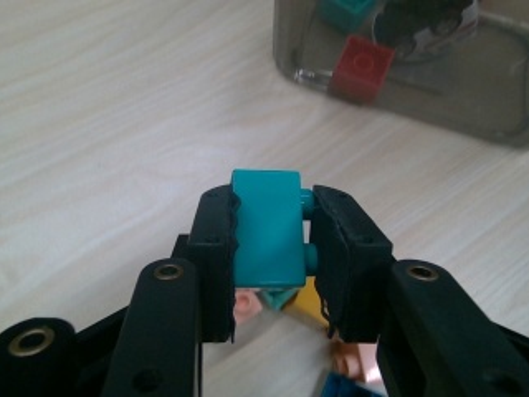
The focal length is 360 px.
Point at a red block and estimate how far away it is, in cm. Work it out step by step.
Position in the image: (361, 70)
Endpoints: (338, 62), (383, 79)
Size in the image = √((383 − 338)² + (79 − 62)²) = 48 px
Actual size ≈ 3.1 cm
Depth = focal length × actual size / size in the image = 360 × 3.1 / 48 = 23.2 cm
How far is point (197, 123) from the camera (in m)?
0.243
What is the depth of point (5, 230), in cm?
21.1
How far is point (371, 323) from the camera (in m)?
0.080
